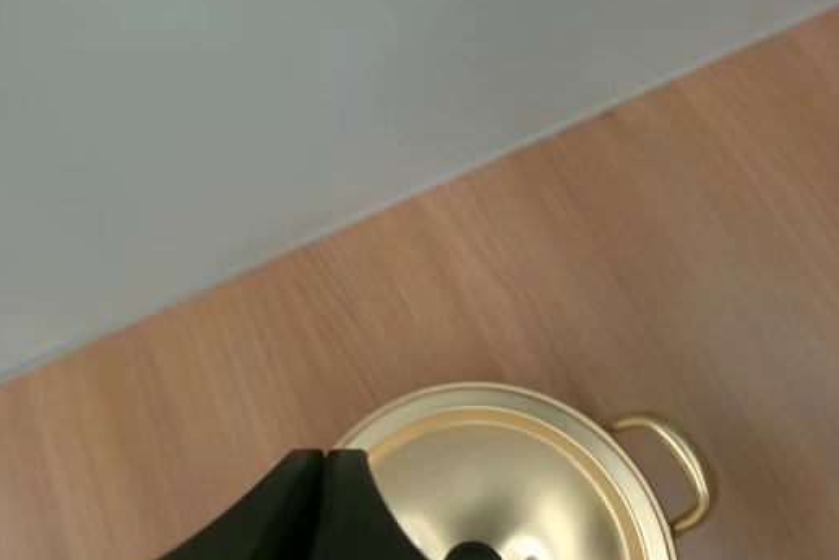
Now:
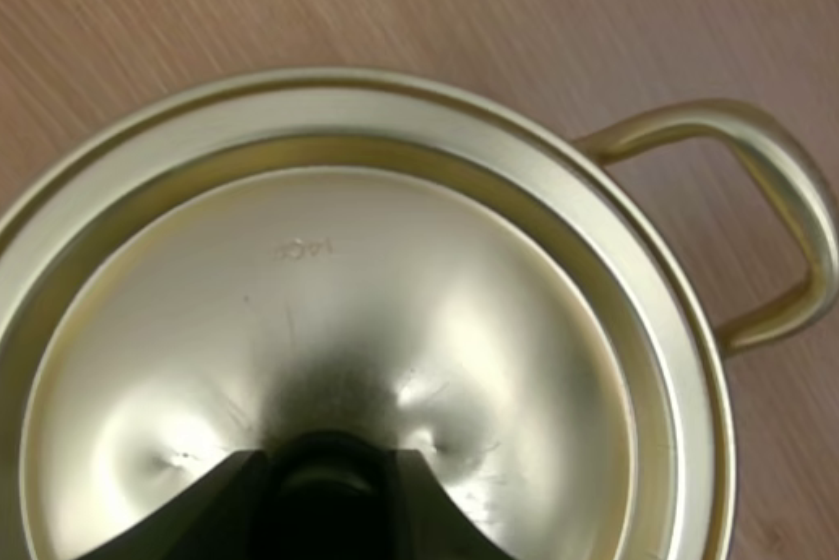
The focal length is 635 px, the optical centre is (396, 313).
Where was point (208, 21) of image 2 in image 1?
[427, 334]
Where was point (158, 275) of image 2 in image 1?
[403, 460]
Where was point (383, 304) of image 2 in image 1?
[503, 487]
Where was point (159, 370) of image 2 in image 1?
[397, 504]
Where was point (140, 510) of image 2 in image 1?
out of view
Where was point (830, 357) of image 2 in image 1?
out of view
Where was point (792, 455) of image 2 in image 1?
out of view
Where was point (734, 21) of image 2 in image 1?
[720, 355]
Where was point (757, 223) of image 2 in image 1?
[739, 475]
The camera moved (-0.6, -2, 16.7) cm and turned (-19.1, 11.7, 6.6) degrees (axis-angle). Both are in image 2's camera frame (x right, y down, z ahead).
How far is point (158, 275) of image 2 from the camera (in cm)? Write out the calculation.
Match in image 1: (403, 460)
Lens distortion: small
With the camera's turn undone = (403, 460) rotated by (19.1, -11.7, -6.6) degrees = (277, 252)
Parallax in x = 277 - 158 = 119 px
Pixels from centre = 277 - 396 = -119 px
Depth = (focal length × move right - pixels from centre × move ahead) / parallax = (635 × (-0.6) - (-119) × 16.7) / 119 = (-381 - (-1987.3)) / 119 = 1606.3 / 119 = 13.5 cm
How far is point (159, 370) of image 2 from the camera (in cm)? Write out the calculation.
Match in image 1: (397, 504)
Lens distortion: small
With the camera's turn undone = (397, 504) rotated by (19.1, -11.7, -6.6) degrees = (277, 294)
Parallax in x = 277 - 159 = 118 px
Pixels from centre = 277 - 396 = -119 px
Depth = (focal length × move right - pixels from centre × move ahead) / parallax = (635 × (-0.6) - (-119) × 16.7) / 118 = (-381 - (-1987.3)) / 118 = 1606.3 / 118 = 13.6 cm
